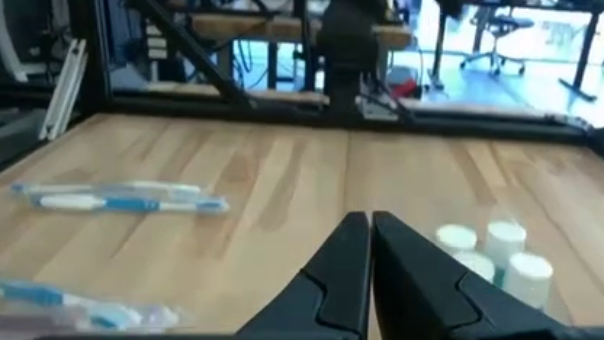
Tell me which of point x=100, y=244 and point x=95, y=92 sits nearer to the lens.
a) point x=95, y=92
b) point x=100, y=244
b
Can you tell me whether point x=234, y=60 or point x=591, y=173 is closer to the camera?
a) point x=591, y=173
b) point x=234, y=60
a
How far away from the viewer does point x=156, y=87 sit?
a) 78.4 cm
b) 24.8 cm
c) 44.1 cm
a
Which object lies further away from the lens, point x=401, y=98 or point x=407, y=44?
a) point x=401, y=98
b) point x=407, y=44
b
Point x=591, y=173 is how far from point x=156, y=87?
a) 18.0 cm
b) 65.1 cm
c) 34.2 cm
b
